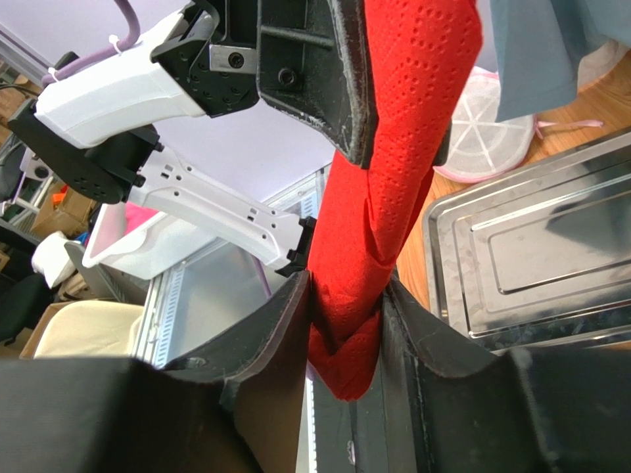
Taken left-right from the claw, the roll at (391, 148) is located 12 millimeters right.
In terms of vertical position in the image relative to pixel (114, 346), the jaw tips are further up.
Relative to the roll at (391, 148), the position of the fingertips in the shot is lower.
